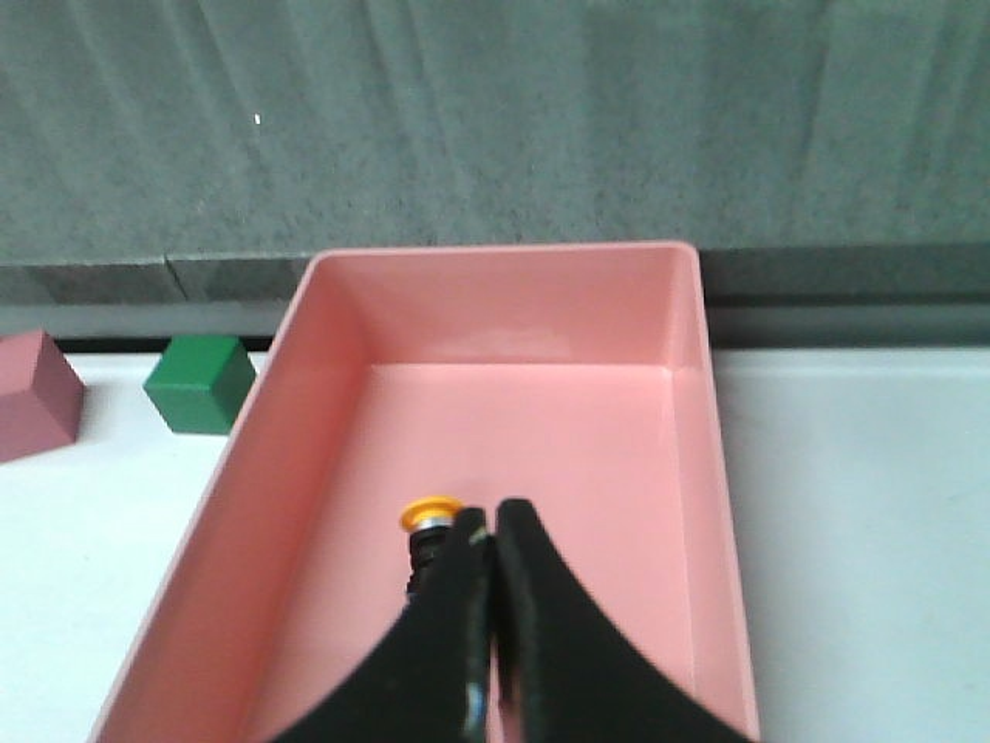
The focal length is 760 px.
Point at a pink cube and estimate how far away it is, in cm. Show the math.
Position in the image: (39, 383)
Endpoints: (41, 330), (41, 451)
Apparent size = 451 − 330 = 121 px
Physical size ≈ 8.2 cm
Distance = focal length × physical size / apparent size = 760 × 8.2 / 121 = 51.5 cm
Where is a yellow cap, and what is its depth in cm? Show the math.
Position in the image: (435, 506)
Endpoints: (401, 519), (458, 500)
Apparent size = √((458 − 401)² + (519 − 500)²) = 60 px
Physical size ≈ 3.3 cm
Distance = focal length × physical size / apparent size = 760 × 3.3 / 60 = 41.8 cm
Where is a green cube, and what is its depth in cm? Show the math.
Position in the image: (197, 386)
Endpoints: (199, 336), (199, 432)
Apparent size = 432 − 336 = 96 px
Physical size ≈ 6.5 cm
Distance = focal length × physical size / apparent size = 760 × 6.5 / 96 = 51.5 cm
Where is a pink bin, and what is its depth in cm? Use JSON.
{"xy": [483, 375], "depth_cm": 53.0}
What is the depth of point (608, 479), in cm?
45.7
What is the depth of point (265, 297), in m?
0.530
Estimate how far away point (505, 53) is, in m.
0.698
